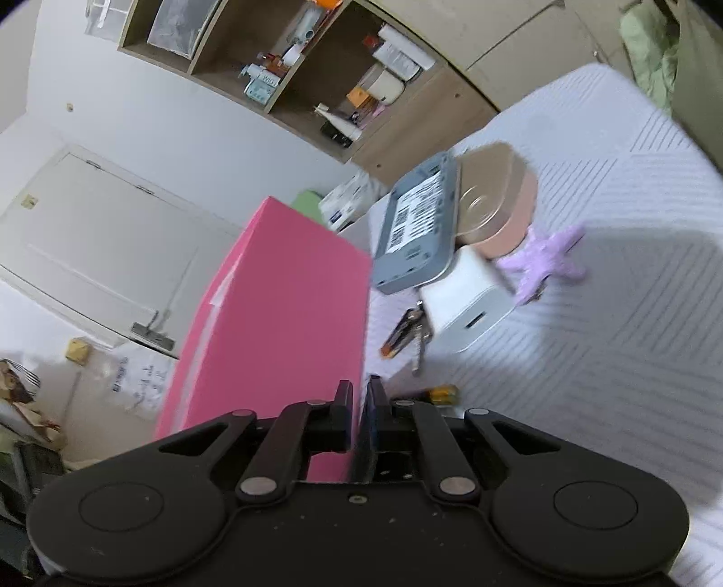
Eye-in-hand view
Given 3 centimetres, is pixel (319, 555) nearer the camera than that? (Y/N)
N
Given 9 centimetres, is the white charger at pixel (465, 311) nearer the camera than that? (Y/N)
N
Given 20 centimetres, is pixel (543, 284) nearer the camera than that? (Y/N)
Y
